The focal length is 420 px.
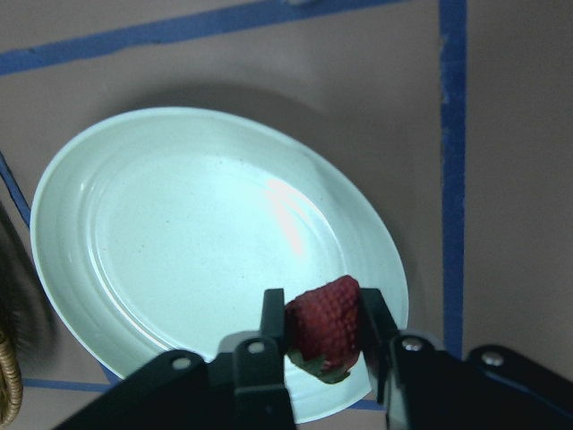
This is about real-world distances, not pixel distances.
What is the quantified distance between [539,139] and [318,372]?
128 millimetres

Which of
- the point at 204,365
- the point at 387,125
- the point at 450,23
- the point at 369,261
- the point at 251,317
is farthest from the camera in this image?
the point at 251,317

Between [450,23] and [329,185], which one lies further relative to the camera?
[329,185]

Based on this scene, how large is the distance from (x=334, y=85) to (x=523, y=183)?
0.301ft

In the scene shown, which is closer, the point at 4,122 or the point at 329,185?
the point at 329,185

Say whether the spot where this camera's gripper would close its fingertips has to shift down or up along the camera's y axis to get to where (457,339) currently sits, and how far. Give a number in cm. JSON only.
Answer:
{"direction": "down", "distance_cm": 3.1}

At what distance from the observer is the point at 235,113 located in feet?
0.62

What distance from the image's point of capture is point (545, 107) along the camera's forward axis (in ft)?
0.54

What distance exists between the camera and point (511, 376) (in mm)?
100

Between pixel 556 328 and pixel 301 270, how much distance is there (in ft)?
0.44

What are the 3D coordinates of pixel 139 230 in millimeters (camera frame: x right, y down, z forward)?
(-84, 9, 229)

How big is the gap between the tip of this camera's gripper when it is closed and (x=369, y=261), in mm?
52

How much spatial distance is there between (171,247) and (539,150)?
7.25 inches

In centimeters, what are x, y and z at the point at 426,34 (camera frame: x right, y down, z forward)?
(5.1, -6.9, 16.0)

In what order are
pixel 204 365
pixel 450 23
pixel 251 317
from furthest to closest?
pixel 251 317, pixel 450 23, pixel 204 365

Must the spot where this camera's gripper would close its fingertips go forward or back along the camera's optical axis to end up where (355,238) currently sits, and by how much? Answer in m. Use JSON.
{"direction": "forward", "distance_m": 0.040}

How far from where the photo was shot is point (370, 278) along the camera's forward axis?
0.21 m

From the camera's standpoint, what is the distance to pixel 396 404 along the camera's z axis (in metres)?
0.10

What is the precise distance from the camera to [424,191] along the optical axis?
19.1 cm

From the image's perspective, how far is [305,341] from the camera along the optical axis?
13.5 centimetres

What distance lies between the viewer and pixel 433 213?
0.642 ft

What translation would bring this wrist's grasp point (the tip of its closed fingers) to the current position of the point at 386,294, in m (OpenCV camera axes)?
(0.034, 0.001, 0.046)

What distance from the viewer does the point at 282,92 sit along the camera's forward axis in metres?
0.18

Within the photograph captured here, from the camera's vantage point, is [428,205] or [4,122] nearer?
[428,205]

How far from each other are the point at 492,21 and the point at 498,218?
0.08 meters

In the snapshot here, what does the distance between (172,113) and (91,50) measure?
56 millimetres

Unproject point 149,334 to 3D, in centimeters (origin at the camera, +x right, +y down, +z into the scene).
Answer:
(-9.0, 7.6, 26.3)
